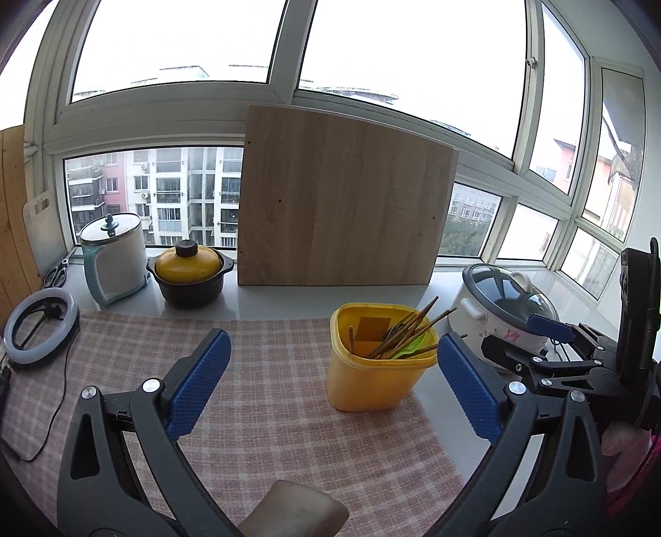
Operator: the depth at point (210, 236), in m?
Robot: 0.663m
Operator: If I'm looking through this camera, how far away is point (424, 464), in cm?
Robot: 26.3cm
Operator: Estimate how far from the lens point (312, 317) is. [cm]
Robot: 54.2cm
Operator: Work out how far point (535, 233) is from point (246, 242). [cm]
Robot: 141.9cm
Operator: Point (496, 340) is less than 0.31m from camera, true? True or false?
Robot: True
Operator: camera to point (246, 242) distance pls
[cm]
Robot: 55.5cm
